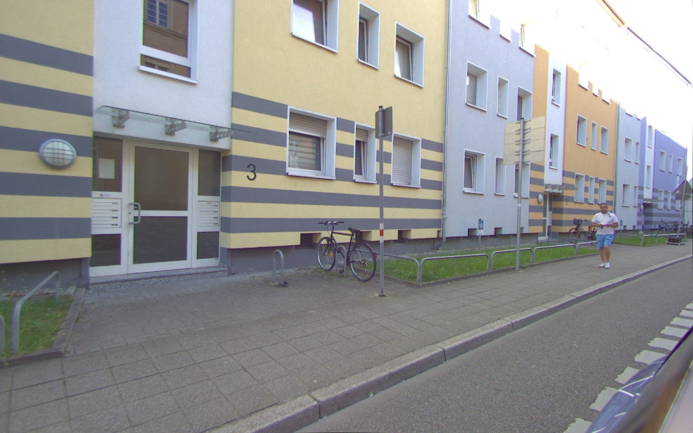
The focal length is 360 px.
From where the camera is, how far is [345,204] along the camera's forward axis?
8.37m

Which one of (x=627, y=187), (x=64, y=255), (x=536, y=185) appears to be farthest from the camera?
(x=627, y=187)

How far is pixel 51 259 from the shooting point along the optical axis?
4.97 metres

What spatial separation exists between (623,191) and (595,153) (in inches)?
196

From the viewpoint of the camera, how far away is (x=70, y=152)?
4.92m

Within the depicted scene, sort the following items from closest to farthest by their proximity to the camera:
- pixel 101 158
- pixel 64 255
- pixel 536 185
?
pixel 64 255
pixel 101 158
pixel 536 185

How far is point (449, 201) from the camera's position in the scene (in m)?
11.2

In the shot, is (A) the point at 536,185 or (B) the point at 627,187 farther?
(B) the point at 627,187

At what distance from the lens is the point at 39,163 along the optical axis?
4766 millimetres

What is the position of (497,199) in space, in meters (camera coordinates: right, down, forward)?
(5.62, -0.45, 12.92)

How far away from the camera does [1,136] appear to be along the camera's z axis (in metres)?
4.51

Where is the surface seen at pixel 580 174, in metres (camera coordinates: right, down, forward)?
(12.13, -1.86, 18.24)

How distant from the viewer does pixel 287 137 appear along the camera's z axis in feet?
23.7

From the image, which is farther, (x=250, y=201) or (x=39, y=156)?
(x=250, y=201)

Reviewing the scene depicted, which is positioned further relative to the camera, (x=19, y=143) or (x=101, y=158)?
(x=101, y=158)

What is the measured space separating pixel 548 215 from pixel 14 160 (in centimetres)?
1823

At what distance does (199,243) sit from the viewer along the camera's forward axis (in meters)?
6.56

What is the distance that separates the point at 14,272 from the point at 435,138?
967cm

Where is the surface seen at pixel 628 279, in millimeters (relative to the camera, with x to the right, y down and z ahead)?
(6578, 1476, 8236)

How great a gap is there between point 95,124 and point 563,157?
17.8m

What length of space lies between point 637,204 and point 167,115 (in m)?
27.7

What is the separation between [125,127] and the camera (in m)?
5.46

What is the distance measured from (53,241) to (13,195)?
719 millimetres
